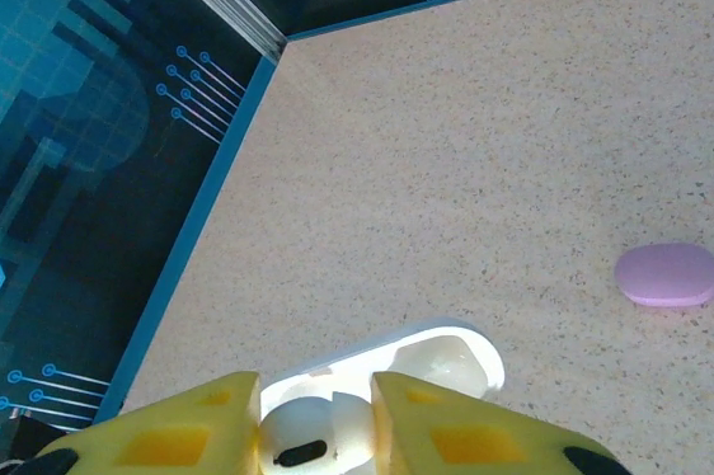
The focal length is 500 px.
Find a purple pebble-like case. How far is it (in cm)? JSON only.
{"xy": [665, 274], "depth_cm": 33.2}
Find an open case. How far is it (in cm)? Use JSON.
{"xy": [441, 363], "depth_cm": 11.0}
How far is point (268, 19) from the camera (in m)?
0.88
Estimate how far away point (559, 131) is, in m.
0.46
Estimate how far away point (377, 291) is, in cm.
50.9
